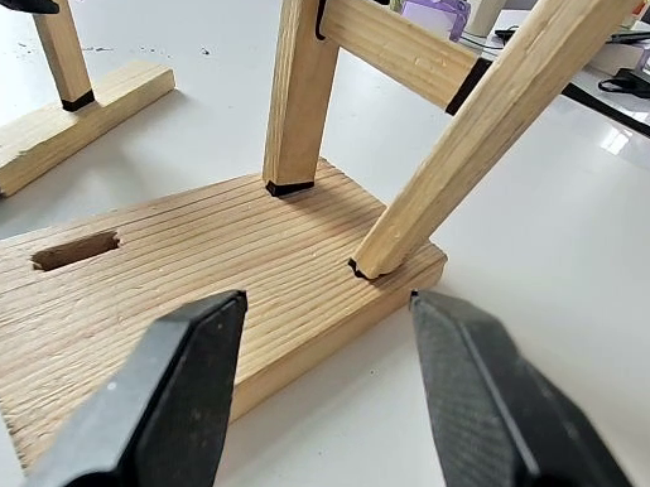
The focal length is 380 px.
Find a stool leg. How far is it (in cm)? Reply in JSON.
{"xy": [56, 28], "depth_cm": 23.3}
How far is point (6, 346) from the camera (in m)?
0.14
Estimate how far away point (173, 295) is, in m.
0.17
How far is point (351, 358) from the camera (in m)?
0.19
